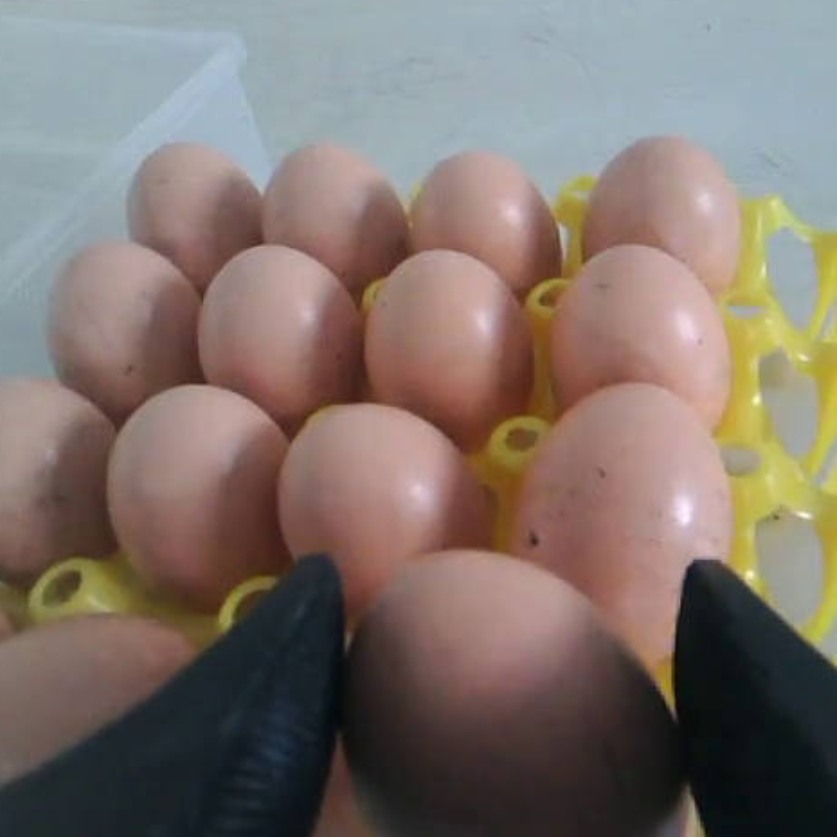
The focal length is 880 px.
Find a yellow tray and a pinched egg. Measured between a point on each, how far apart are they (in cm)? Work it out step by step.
Yellow tray: pixel (827, 350), depth ≈ 23.8 cm
Pinched egg: pixel (504, 710), depth ≈ 9.5 cm
Offset in the image plane ≈ 9.5 cm
Depth offset = 23.8 − 9.5 = 14.3 cm
Straight-line distance = √(offset in the image plane² + depth offset²) = √(9.5² + 14.3²) = 17.2 cm
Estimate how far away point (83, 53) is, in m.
0.379
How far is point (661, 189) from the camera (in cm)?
23.5
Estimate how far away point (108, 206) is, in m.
0.310
